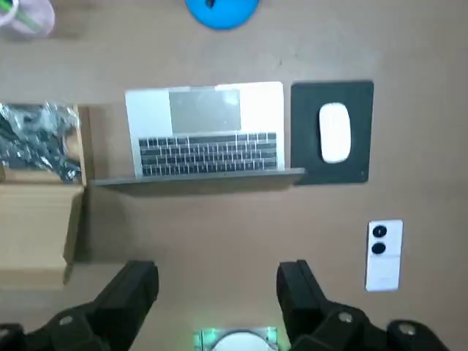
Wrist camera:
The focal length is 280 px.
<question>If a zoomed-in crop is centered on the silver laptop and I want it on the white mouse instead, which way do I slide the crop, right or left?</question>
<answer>right</answer>
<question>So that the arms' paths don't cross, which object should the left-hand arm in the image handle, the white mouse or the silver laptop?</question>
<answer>the silver laptop</answer>
